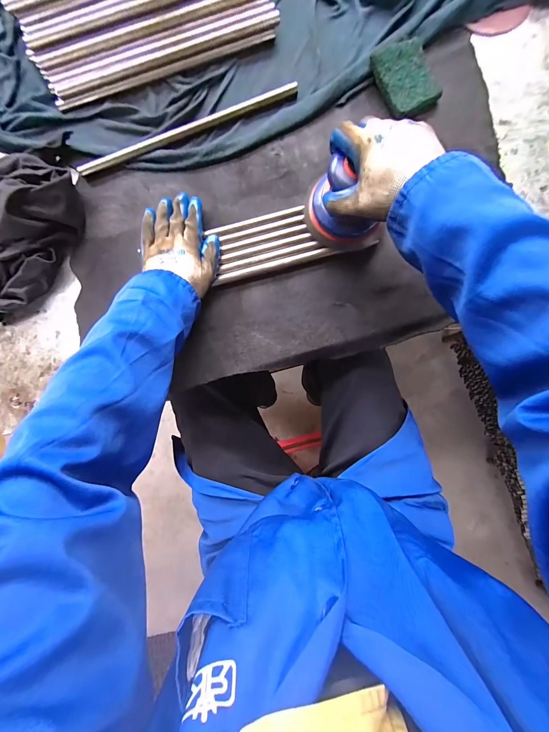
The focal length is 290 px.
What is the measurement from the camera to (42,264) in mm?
401

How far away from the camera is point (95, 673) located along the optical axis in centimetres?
17.3

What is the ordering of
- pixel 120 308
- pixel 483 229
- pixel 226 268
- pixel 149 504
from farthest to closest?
pixel 149 504, pixel 226 268, pixel 120 308, pixel 483 229

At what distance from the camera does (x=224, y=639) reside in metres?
0.190

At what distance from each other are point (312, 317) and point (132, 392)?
0.817ft

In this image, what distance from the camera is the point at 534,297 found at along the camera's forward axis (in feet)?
0.741

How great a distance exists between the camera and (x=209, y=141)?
16.94 inches

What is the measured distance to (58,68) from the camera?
1.432 ft

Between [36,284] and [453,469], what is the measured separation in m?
1.322

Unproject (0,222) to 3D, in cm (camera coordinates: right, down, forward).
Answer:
(-35.9, -18.8, 37.4)

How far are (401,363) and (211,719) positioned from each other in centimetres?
109.8

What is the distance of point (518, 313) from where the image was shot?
235 mm

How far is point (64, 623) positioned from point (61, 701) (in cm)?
3.4

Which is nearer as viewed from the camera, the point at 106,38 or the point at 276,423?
the point at 106,38

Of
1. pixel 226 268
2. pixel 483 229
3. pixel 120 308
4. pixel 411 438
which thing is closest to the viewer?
pixel 483 229

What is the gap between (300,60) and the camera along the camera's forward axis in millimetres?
437

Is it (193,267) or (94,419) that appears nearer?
(94,419)

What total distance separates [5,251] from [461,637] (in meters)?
0.629

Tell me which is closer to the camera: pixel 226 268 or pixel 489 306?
pixel 489 306

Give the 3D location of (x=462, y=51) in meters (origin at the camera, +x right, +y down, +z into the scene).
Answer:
(0.273, -0.455, 0.413)

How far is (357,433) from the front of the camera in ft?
1.478

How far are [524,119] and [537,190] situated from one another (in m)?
0.107

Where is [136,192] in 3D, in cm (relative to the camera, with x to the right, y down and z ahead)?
(-21.2, -26.7, 43.9)
